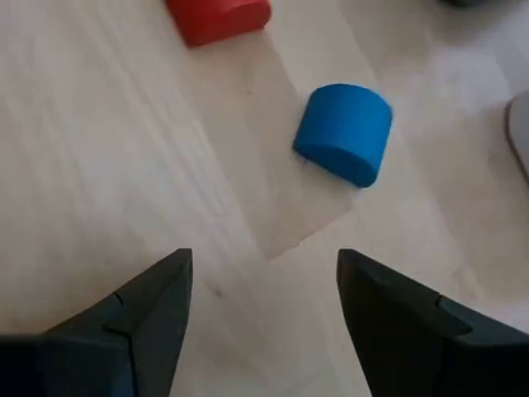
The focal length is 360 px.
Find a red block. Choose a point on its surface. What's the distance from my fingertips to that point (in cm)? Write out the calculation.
Where the fingertips would meet: at (265, 261), depth ≈ 10.9 cm
Red block: at (219, 19), depth ≈ 13.0 cm
Forward = object depth − fingertip depth = 13.0 − 10.9 = 2.1 cm
Right of the fingertips ≈ -1.5 cm
Down from the fingertips ≈ -8.5 cm
Straight-line distance = √(forward² + right² + down²) = √(2.1² + (-1.5)² + (-8.5)²) = 8.9 cm
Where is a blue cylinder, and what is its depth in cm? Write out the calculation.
Position in the image: (342, 132)
Opposite edges: (330, 172), (361, 86)
Span in pixels = √((361 − 330)² + (172 − 86)²) = 91 px
Actual span ≈ 3.6 cm
Distance from the camera = focal length × actual span / span in pixels = 360 × 3.6 / 91 = 14.2 cm
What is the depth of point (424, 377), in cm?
6.4
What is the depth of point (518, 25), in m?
0.222
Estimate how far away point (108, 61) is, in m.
0.127
